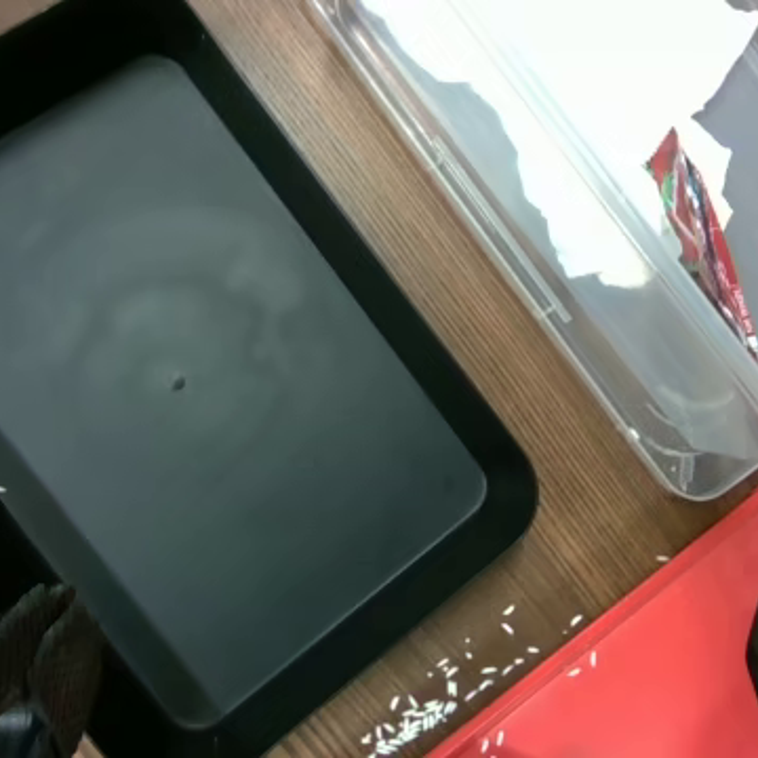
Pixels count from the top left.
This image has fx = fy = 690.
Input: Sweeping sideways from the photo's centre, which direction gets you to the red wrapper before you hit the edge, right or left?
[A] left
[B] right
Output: [B]
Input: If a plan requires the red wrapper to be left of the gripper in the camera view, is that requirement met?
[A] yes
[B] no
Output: [B]
